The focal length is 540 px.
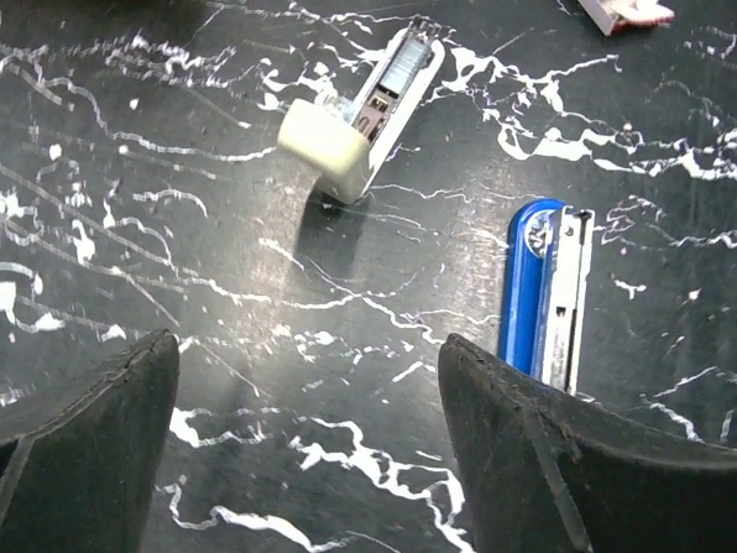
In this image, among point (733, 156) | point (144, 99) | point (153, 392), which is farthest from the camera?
point (733, 156)

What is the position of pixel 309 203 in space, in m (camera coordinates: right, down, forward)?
(-0.031, -0.038, 0.280)

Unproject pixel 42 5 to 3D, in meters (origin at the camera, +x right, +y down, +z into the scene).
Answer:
(-0.182, -0.152, 0.281)

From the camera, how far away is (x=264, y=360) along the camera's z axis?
0.263 m

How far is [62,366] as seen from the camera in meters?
0.249

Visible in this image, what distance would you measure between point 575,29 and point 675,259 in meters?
0.142

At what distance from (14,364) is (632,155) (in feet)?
1.129

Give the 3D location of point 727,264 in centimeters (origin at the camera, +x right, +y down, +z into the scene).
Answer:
(19.2, -0.7, 30.5)

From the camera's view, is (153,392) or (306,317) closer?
(153,392)

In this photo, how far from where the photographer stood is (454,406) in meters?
0.134

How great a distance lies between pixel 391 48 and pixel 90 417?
10.17 inches

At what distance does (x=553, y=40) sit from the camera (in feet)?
1.039

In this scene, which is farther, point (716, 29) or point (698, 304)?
point (716, 29)

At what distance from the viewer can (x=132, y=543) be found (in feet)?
0.356

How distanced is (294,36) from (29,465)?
280 mm

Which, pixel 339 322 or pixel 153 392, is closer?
pixel 153 392

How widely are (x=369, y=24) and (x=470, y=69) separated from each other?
0.063 meters

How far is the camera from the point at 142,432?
0.114m

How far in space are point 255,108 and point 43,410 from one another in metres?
0.232

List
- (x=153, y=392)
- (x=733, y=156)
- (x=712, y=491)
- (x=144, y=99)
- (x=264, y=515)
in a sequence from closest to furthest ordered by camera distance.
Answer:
(x=712, y=491) < (x=153, y=392) < (x=264, y=515) < (x=144, y=99) < (x=733, y=156)

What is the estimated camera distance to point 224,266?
0.881 ft

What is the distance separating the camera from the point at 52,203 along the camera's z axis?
262 millimetres

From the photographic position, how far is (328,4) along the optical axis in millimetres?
303
